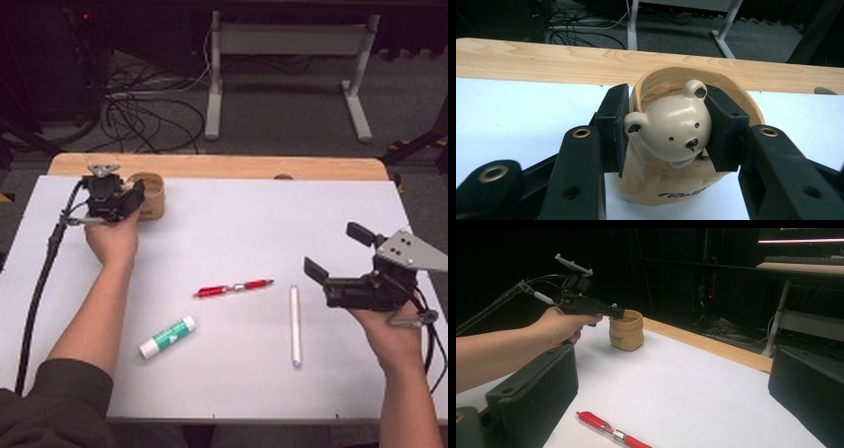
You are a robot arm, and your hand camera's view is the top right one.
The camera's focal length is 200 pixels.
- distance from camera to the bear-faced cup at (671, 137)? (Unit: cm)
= 8.3
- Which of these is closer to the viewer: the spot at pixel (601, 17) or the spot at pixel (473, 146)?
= spot at pixel (473, 146)
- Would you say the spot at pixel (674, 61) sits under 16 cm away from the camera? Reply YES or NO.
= NO
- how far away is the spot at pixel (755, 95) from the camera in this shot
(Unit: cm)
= 25.0
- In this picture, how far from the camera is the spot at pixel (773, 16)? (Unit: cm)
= 203.9
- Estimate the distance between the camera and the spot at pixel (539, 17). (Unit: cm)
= 125.3
